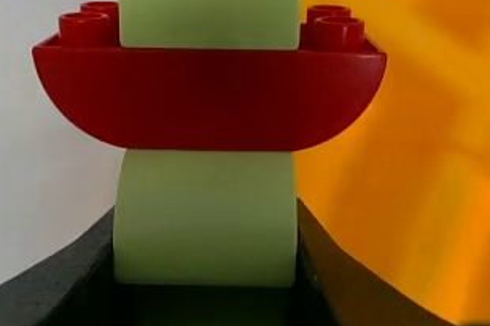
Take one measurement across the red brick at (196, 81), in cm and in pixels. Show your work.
Real size ~ 5.9 cm
Opposite edges: (40, 80), (379, 84)
Apparent size = sqrt((379 - 40)**2 + (84 - 80)**2) = 339 px
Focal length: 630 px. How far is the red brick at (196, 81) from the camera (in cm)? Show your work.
Depth = focal length * real size / apparent size = 630 * 5.9 / 339 = 11.0 cm
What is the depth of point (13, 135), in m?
0.300
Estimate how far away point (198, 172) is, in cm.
11.1
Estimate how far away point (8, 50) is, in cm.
30.0
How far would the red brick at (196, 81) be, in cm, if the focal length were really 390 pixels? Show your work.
Depth = focal length * real size / apparent size = 390 * 5.9 / 339 = 6.8 cm
